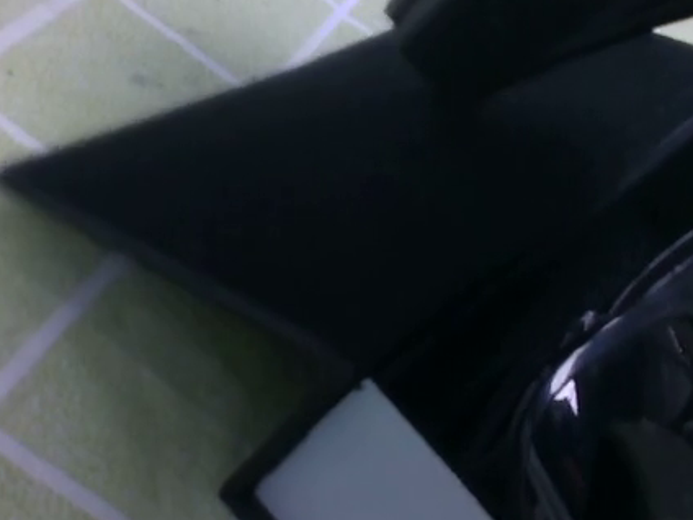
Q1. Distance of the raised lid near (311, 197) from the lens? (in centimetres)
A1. 15.3 cm

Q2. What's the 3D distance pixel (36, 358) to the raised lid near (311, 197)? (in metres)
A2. 0.048 m

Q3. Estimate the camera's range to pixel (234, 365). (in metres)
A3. 0.155 m

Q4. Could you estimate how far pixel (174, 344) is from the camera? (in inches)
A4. 6.0 in

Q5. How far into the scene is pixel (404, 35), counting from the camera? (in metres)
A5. 0.170 m

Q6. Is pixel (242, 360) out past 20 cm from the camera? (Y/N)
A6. N

